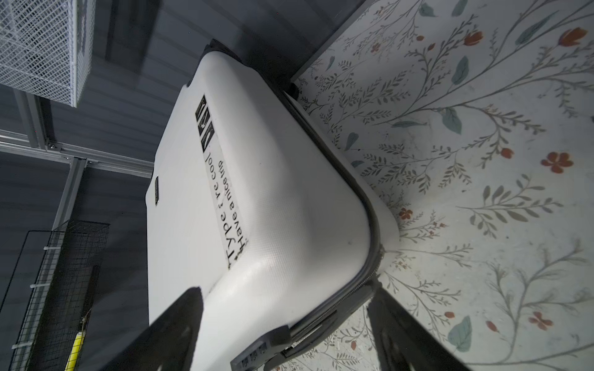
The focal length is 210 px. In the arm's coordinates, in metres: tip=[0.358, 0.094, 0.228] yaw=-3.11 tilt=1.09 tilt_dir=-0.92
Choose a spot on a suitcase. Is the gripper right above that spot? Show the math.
Suitcase: at (271, 227)
Where the gripper would land: (429, 275)
Gap right in the image: about -0.031 m
Gap up in the image: about 0.036 m
Image right, in the arm's axes = (cos(yaw), sin(yaw)) = (cos(-3.11), sin(-3.11)) = (-1.000, -0.032)
Image up, in the arm's axes = (-sin(yaw), cos(yaw)) = (0.032, -1.000)
Move = gap right * image right + gap up * image up = -0.031 * (-1.000, -0.032) + 0.036 * (0.032, -1.000) = (0.032, -0.035) m
New position = tip + move = (0.358, 0.094) + (0.032, -0.035) = (0.390, 0.059) m
Distance to move = sqrt(0.032^2 + (-0.035)^2) = 0.047 m
Lined up (within 0.02 m)? 0.047 >= 0.02, so no
